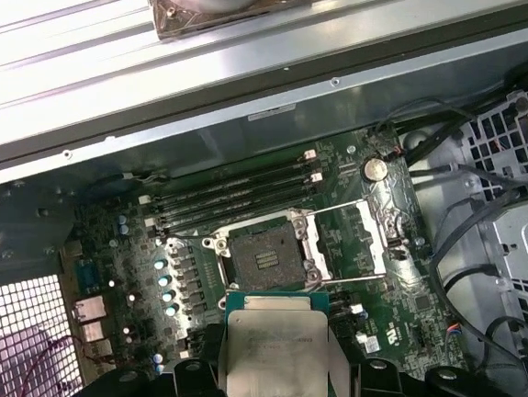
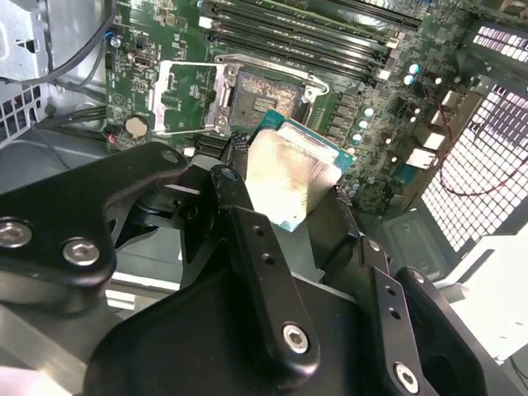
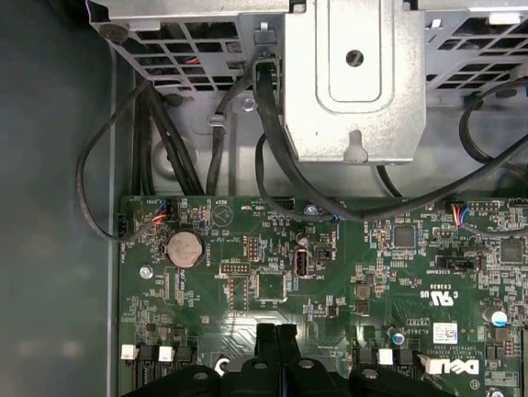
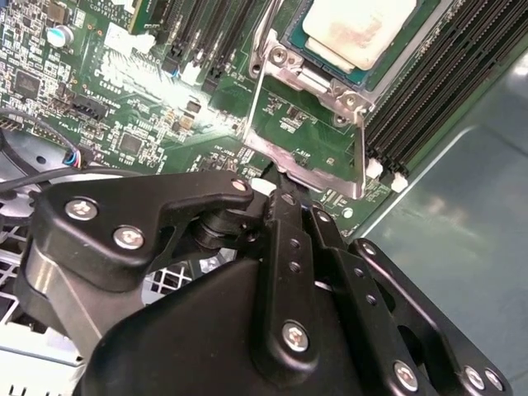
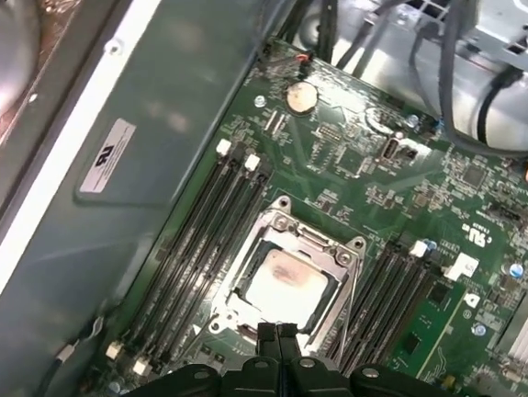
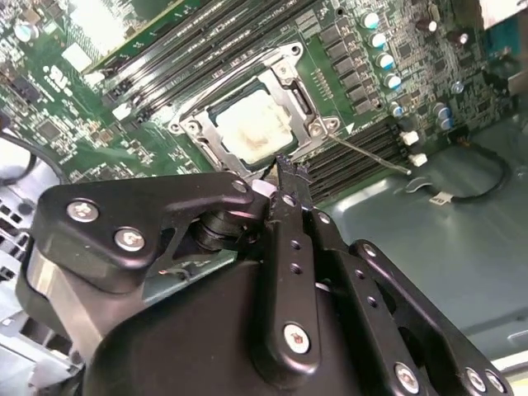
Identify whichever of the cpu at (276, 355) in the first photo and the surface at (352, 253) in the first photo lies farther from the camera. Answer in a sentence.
It would be the surface at (352, 253) in the first photo.
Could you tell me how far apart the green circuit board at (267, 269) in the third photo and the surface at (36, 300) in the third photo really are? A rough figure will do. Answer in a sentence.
My estimate is 11 centimetres.
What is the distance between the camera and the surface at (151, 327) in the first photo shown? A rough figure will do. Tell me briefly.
Estimated at 32 centimetres.
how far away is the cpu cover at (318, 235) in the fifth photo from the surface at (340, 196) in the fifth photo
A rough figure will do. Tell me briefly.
3 centimetres or so.
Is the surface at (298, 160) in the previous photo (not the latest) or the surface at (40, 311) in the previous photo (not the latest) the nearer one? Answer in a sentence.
The surface at (40, 311) in the previous photo (not the latest) is in front.
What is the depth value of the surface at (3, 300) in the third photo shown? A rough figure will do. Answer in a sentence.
I'd say 12 centimetres.
